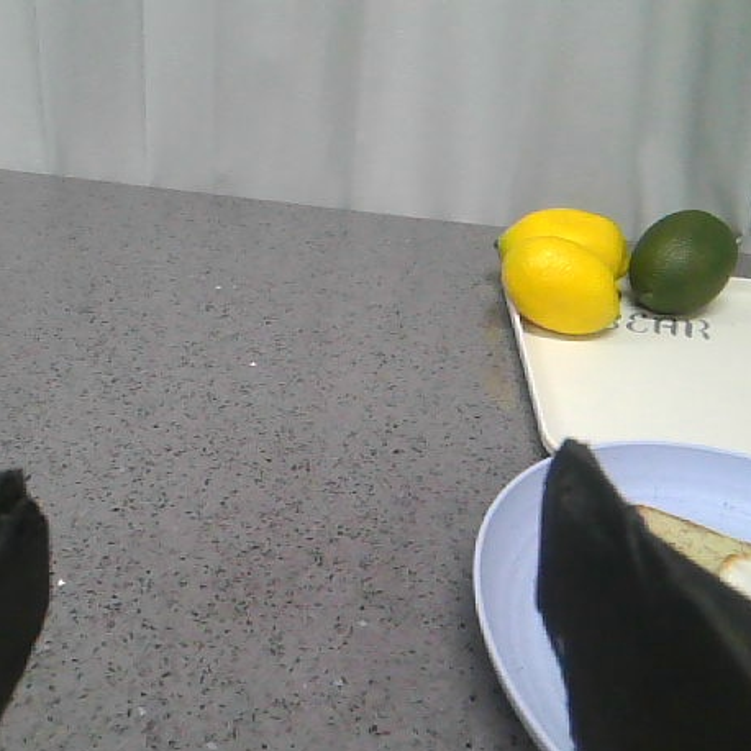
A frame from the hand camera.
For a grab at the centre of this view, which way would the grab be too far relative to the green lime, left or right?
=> left
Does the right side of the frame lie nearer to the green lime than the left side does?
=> yes
